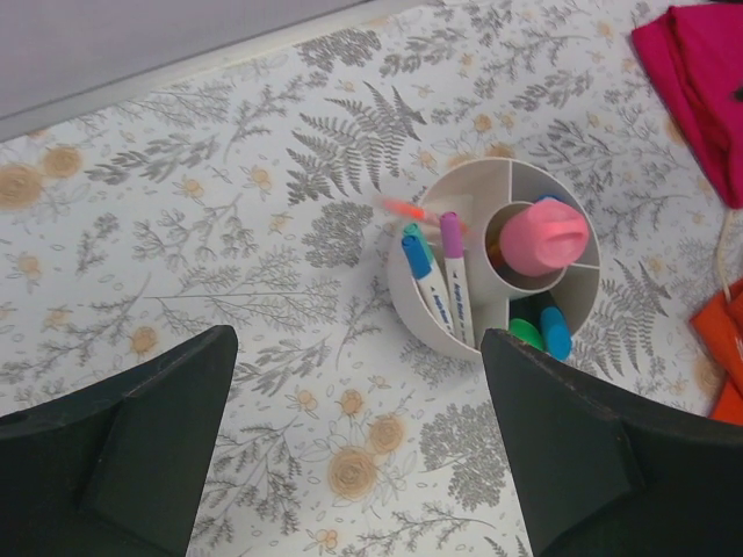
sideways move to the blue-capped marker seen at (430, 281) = 4.6 cm to the right.
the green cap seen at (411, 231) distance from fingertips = 16.0 cm.
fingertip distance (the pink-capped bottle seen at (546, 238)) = 16.3 cm.
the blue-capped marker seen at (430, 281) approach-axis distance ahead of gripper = 11.7 cm.
